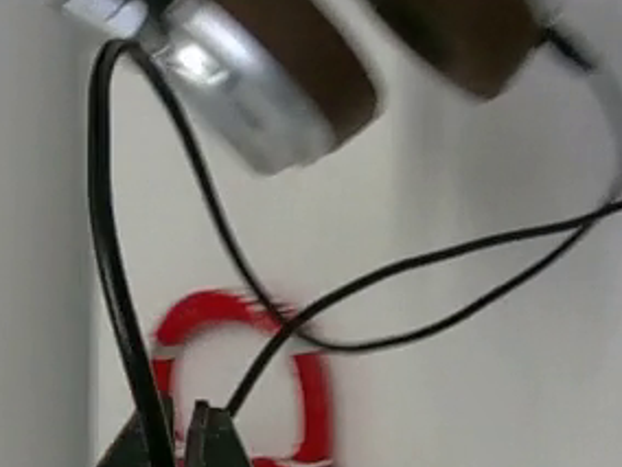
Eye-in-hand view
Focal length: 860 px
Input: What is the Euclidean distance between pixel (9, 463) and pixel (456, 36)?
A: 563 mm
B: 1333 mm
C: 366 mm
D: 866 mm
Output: A
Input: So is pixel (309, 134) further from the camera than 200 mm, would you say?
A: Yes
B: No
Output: A
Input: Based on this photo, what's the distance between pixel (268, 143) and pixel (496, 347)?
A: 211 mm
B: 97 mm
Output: A
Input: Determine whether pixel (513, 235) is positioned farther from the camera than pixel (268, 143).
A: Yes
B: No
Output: A
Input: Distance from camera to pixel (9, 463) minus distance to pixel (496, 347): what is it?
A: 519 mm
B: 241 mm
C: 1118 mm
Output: B
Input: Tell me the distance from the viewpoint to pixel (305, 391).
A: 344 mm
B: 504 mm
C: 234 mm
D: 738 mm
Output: B
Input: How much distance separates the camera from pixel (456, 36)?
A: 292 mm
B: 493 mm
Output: A
